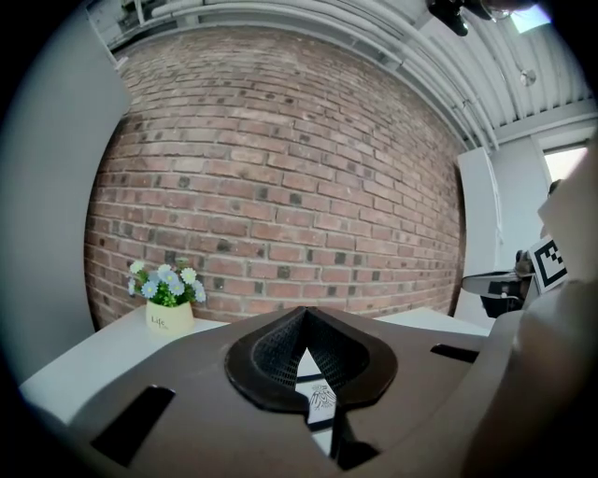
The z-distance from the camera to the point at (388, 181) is 54.6 cm.
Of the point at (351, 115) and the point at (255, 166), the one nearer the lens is the point at (255, 166).
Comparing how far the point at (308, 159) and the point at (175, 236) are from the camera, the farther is the point at (308, 159).
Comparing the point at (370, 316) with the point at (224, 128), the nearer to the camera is the point at (224, 128).
